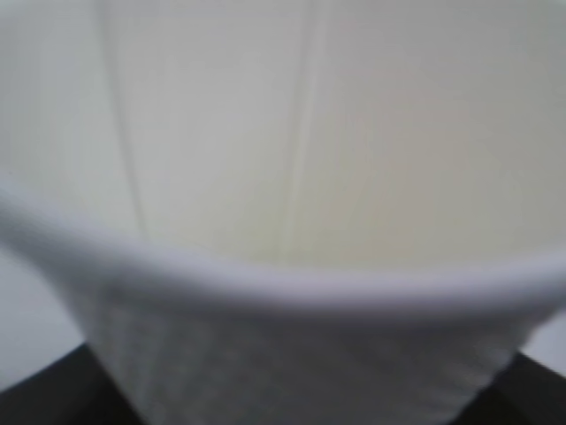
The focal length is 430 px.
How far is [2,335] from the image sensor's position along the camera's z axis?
7.79 inches

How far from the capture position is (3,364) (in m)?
0.188

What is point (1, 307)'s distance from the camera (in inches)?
5.75
